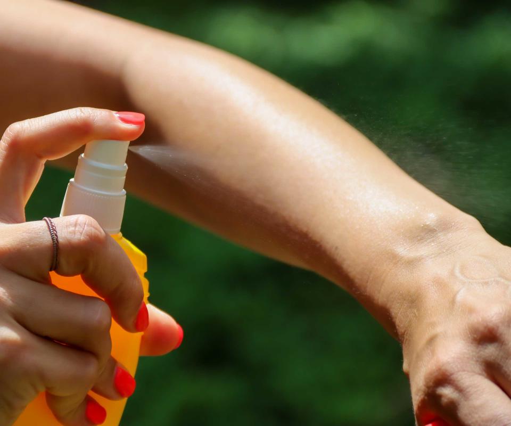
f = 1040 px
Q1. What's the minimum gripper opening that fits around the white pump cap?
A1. Approx. 2.1 cm

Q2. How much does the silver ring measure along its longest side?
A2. Approx. 1.8 cm

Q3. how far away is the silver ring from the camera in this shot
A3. Approx. 36.7 cm

